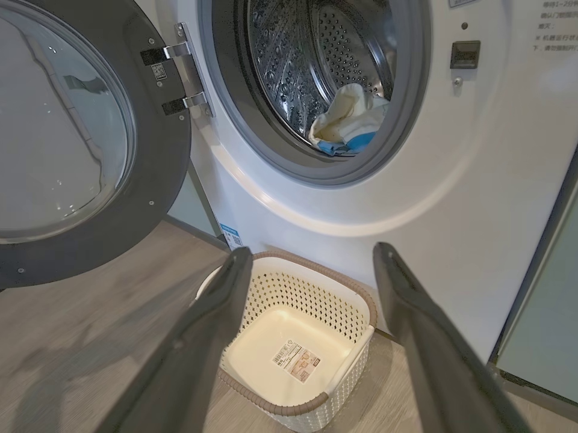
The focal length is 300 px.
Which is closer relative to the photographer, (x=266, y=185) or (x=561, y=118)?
(x=561, y=118)

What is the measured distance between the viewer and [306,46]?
62.1 cm

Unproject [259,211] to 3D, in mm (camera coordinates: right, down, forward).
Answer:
(-54, -10, 560)

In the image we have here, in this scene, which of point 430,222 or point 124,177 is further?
point 124,177

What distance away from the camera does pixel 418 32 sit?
0.786 ft

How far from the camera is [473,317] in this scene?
0.359 m

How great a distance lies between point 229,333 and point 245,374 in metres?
0.516

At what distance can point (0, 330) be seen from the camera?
78.5 centimetres

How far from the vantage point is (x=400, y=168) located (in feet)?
1.073

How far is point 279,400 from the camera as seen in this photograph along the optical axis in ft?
1.589

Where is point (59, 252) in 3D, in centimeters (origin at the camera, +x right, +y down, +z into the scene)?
(-33.6, 5.3, 45.3)

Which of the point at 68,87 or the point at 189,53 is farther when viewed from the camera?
the point at 189,53

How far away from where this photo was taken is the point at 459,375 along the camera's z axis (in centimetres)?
6.0

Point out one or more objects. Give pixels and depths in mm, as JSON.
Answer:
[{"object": "steel drum", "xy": [315, 55], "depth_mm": 641}, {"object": "grey seal", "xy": [411, 90], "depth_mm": 269}]

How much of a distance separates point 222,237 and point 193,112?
1.268 feet

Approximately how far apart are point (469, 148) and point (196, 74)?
0.398 meters

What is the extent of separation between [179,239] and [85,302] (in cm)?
29.0

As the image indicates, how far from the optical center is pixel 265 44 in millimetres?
561
